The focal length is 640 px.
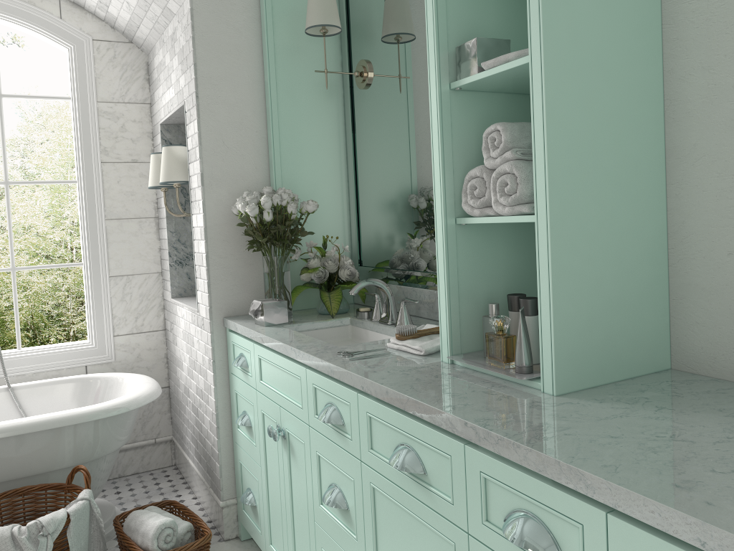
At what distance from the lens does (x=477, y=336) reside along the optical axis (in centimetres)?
203

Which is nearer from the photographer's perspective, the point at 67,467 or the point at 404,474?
the point at 404,474

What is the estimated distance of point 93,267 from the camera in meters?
4.04

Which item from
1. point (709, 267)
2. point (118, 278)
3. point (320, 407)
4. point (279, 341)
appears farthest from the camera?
point (118, 278)

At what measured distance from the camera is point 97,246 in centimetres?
404

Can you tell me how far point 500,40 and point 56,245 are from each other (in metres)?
8.08

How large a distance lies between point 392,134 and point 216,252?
3.46 feet

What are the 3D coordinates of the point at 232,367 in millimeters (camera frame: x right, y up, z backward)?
(-665, -588, -3143)

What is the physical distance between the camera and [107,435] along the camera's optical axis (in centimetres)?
319

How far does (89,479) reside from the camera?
278 cm

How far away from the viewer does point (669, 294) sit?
178cm

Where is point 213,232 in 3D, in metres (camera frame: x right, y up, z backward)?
(-0.77, 0.08, -3.18)

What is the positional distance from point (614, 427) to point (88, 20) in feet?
12.9

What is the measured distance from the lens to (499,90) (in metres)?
2.01

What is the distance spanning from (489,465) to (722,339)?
750mm

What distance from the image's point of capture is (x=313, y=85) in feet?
11.0

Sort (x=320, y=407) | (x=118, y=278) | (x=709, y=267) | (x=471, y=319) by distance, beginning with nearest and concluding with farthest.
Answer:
(x=709, y=267)
(x=471, y=319)
(x=320, y=407)
(x=118, y=278)

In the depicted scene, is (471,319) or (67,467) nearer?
(471,319)

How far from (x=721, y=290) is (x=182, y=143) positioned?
10.6 ft

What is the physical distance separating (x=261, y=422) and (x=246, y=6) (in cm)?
205

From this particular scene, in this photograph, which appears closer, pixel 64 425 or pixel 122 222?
pixel 64 425

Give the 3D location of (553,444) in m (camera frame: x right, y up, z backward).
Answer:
(0.37, -0.39, -1.26)

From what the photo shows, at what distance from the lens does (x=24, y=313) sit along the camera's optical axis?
27.4 feet
